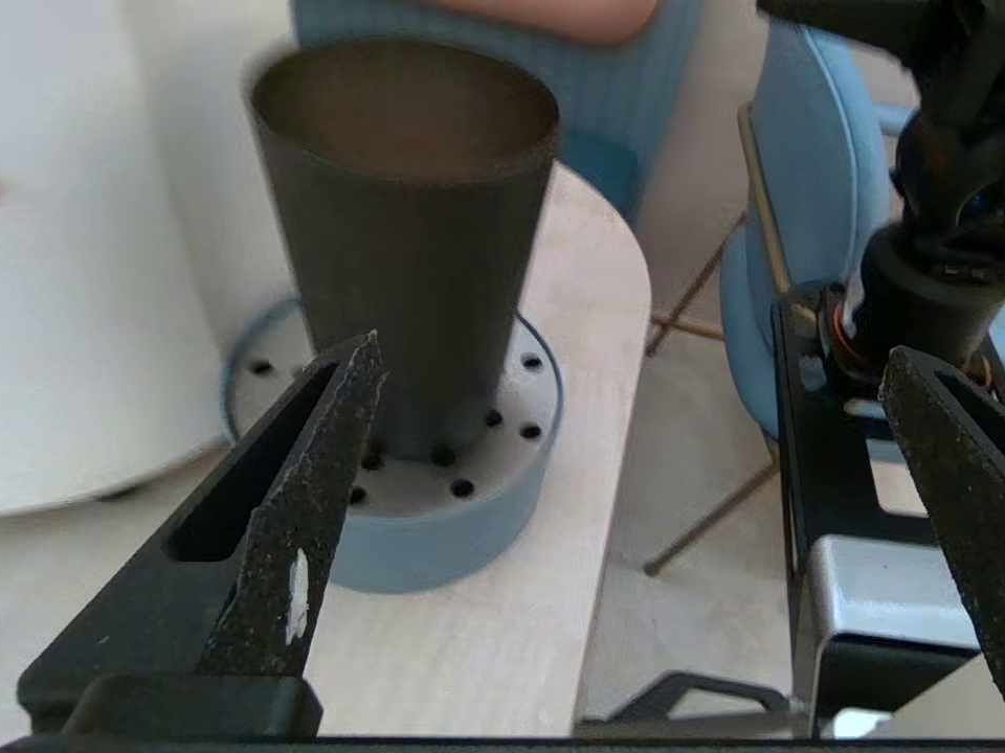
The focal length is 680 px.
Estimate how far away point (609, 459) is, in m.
0.307
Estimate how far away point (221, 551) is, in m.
0.087
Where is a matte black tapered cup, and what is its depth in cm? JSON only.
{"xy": [405, 123], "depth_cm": 20.5}
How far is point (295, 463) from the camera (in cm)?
9.3
